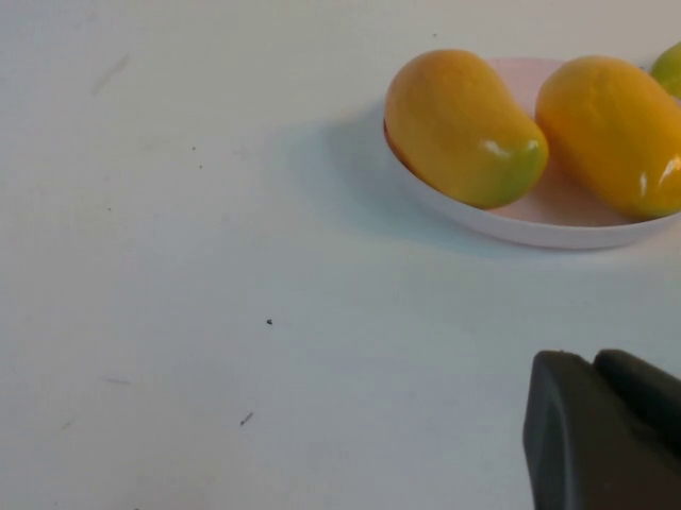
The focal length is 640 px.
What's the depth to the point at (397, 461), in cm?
It's roughly 23.6 cm from the lens.

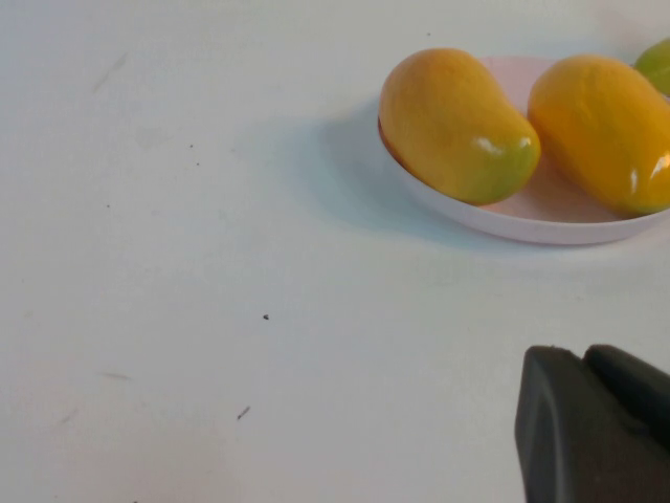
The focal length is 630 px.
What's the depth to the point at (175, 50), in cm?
It's roughly 48.6 cm from the lens.

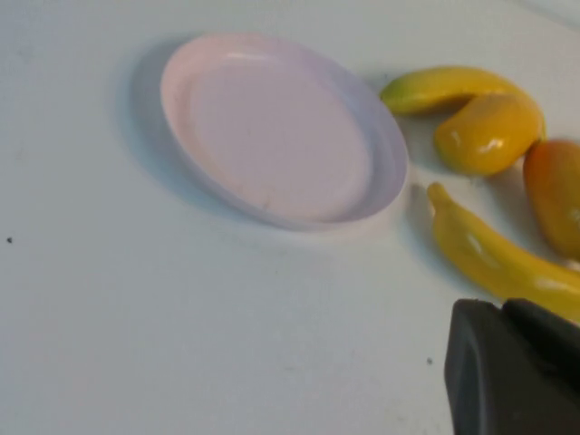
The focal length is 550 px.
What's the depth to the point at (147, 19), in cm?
It's roughly 41.7 cm from the lens.

